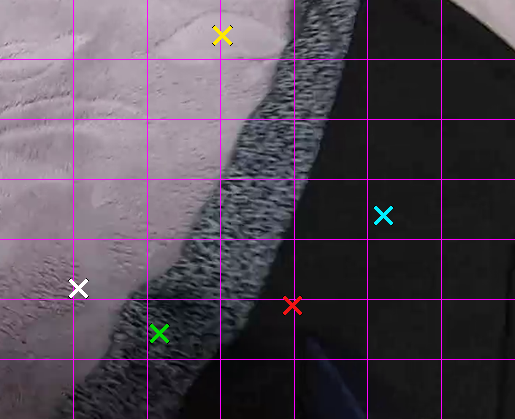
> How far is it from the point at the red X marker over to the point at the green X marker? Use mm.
About 37 mm.
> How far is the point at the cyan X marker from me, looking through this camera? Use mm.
About 139 mm.
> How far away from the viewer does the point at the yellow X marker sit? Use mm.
About 154 mm.
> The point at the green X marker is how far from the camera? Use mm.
About 110 mm.
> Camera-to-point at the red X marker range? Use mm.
About 123 mm.
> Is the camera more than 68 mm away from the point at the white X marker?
Yes.
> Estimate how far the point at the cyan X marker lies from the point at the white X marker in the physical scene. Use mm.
About 94 mm.
